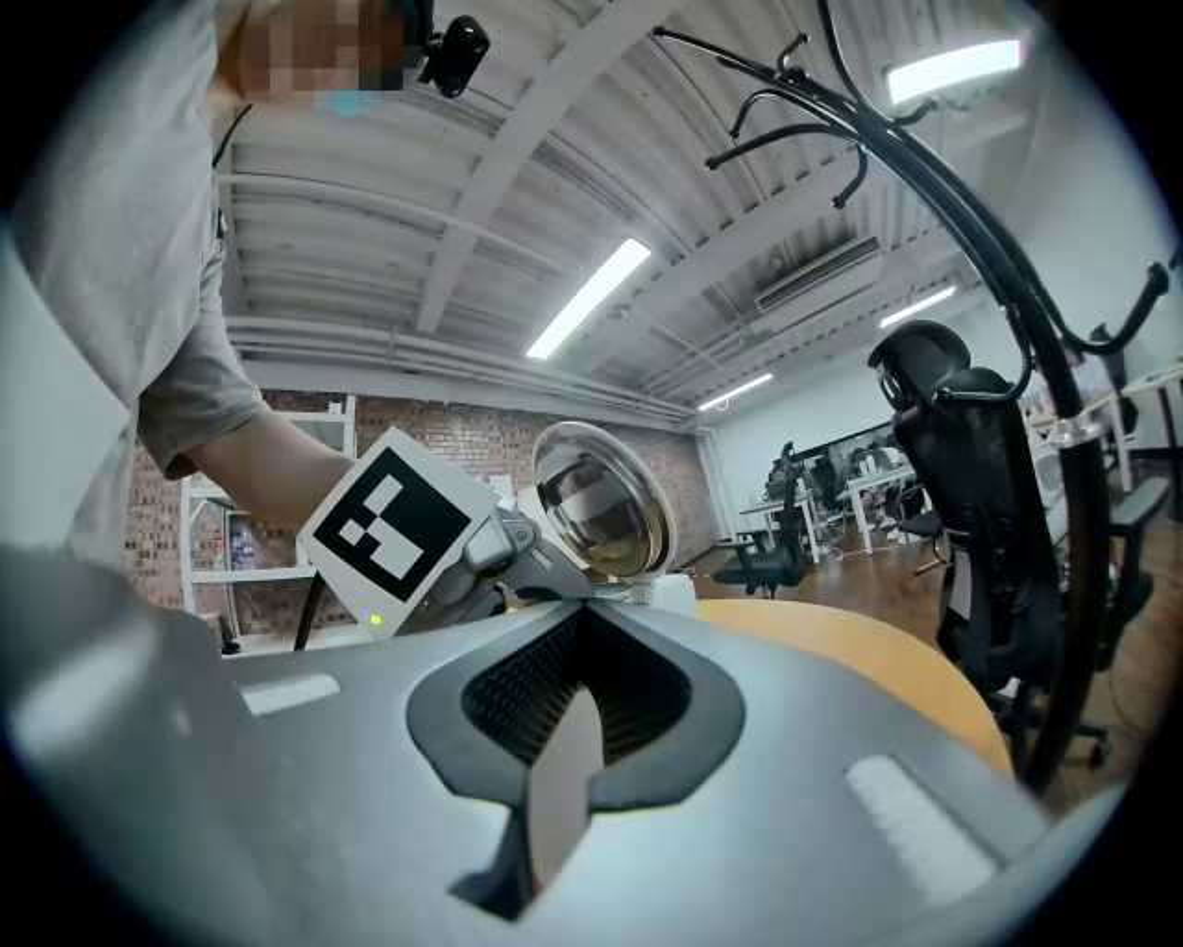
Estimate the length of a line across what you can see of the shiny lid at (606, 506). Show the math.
Physical size ≈ 11.8 cm
Endpoints: (553, 426), (650, 572)
Size in pixels = √((650 − 553)² + (572 − 426)²) = 175 px
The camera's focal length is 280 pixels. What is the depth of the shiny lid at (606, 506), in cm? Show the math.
Distance from the camera = focal length × physical size ÷ size in pixels = 280 × 11.8 ÷ 175 = 18.9 cm
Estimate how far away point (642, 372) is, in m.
3.833
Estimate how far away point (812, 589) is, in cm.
197.2
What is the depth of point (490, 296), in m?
2.076
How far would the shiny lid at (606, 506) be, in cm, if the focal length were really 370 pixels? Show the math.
Distance from the camera = focal length × physical size ÷ size in pixels = 370 × 11.8 ÷ 175 = 24.9 cm
